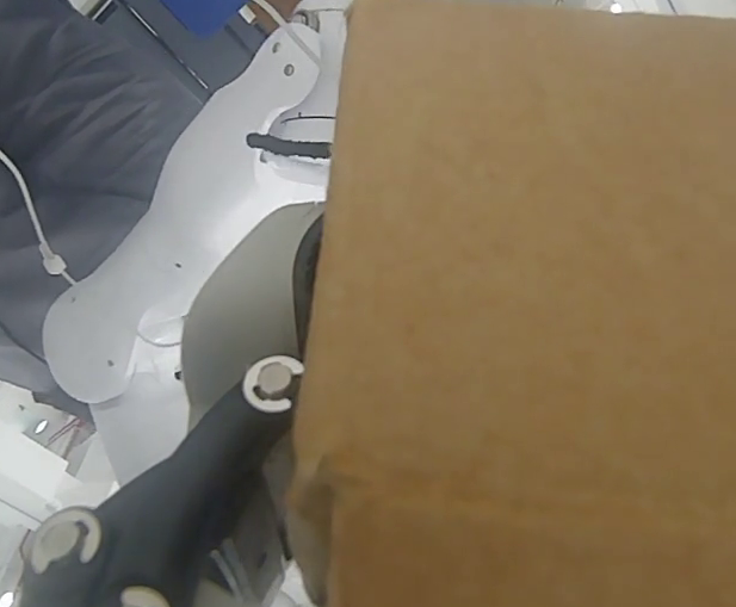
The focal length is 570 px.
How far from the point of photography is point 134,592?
0.208 feet

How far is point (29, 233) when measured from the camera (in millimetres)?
561

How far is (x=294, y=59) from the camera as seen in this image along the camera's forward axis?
13.17 inches

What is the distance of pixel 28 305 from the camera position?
0.582m

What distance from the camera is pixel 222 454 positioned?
3.05 inches

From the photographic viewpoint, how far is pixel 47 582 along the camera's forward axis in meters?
0.066

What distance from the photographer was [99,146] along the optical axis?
57.9 centimetres

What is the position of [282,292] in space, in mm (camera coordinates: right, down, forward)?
(-15, -2, 103)

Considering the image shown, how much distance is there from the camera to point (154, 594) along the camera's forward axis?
64mm

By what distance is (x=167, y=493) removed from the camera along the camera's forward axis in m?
0.073
